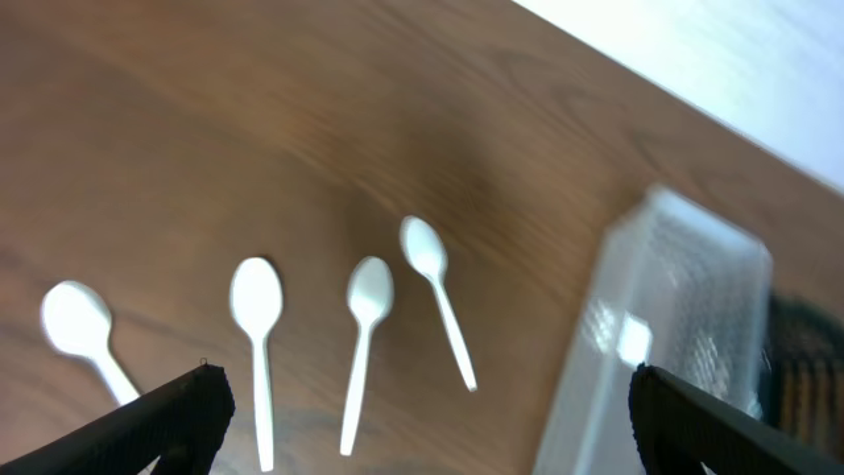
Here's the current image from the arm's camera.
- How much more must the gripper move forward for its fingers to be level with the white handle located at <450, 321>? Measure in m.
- 0.256 metres.
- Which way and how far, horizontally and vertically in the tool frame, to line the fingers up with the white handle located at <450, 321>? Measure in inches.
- To center the white handle located at <450, 321> on the tool axis, the gripper moves 0.9 inches right and 6.8 inches down.
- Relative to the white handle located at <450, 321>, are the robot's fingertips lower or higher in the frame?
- In the frame, the robot's fingertips appear lower than the white handle located at <450, 321>.
